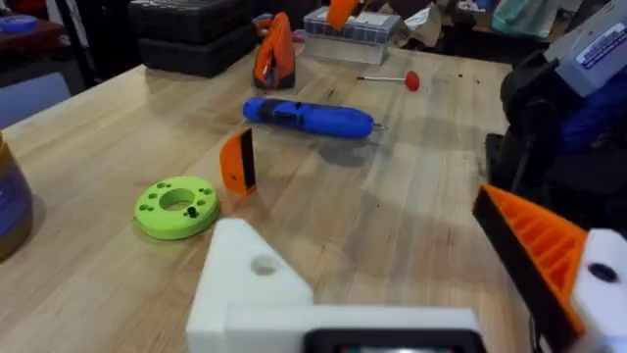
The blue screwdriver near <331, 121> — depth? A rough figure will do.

approximately 53 cm

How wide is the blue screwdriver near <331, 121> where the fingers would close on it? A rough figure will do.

approximately 4 cm

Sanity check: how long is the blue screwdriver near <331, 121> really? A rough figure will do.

approximately 23 cm

